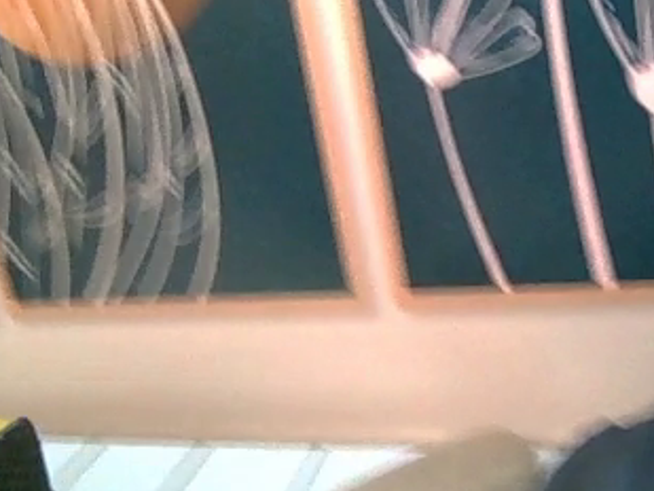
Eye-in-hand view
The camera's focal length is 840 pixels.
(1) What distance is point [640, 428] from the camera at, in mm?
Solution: The camera is 493 millimetres from point [640, 428].
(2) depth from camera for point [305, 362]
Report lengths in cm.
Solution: Estimated at 66.9 centimetres.
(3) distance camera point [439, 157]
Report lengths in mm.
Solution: Point [439, 157] sits about 569 millimetres away.
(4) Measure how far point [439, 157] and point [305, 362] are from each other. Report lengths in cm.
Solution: Just about 20.3 centimetres.
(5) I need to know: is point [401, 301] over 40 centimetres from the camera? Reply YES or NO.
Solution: YES
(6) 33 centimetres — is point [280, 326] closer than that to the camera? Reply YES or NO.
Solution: NO
